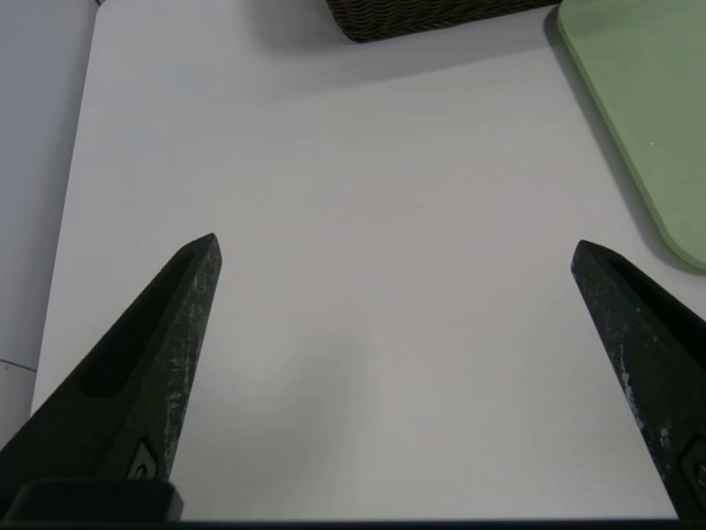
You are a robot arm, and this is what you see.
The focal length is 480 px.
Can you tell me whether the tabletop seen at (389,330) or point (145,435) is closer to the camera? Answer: Point (145,435).
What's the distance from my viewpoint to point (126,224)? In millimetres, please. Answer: About 365 mm.
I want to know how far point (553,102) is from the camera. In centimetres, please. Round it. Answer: About 36 cm.
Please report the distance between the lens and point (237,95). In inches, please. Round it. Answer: About 16 in.
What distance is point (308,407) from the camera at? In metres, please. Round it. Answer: About 0.28 m.
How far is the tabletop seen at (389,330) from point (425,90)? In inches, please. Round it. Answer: About 8 in.
